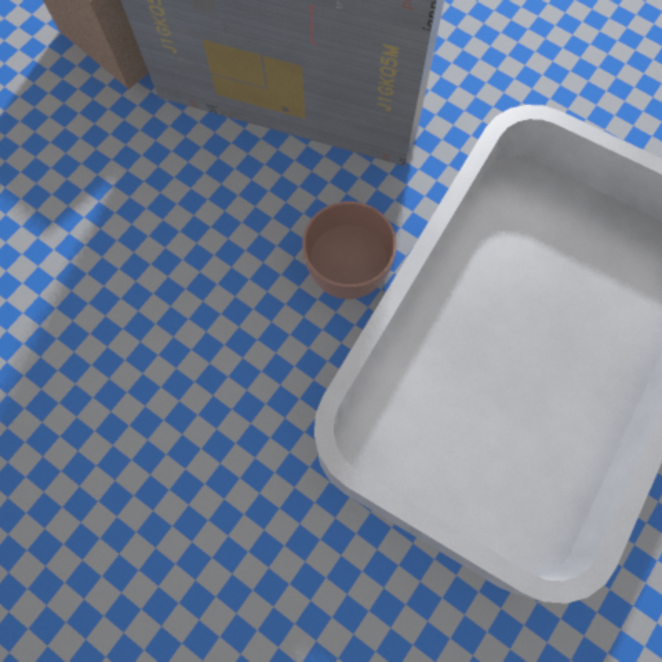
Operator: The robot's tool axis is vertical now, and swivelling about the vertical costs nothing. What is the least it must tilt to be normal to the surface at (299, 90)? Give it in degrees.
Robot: 90 deg
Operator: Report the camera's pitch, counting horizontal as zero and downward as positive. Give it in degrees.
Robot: 72 deg
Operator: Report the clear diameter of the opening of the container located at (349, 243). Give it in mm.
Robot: 48 mm
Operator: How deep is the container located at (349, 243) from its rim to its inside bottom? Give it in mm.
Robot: 21 mm
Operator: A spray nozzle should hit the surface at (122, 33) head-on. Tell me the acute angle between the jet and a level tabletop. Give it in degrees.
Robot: 0 deg
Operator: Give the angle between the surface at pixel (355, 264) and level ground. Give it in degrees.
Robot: 0 deg
